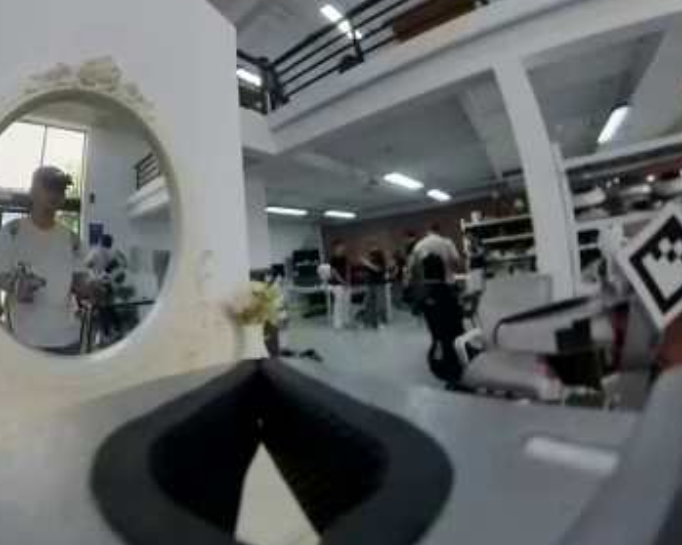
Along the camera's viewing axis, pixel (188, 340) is 59.4cm out.
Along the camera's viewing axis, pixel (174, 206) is 57.7cm out.
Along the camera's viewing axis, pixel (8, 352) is 28.4cm out.
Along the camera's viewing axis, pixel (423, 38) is 188.3cm out.
